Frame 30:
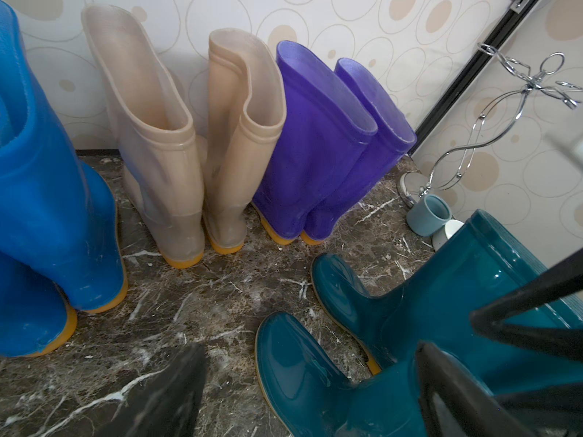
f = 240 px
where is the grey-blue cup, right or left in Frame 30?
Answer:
Right.
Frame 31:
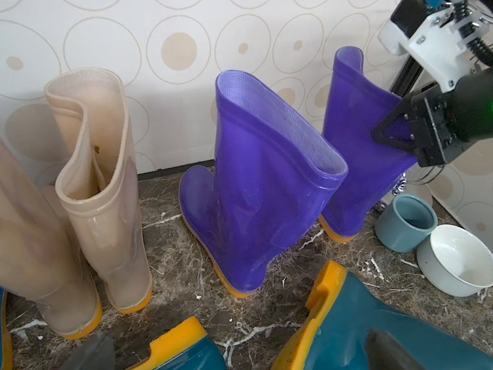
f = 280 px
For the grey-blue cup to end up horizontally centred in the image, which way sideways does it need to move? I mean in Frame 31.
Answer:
Left.
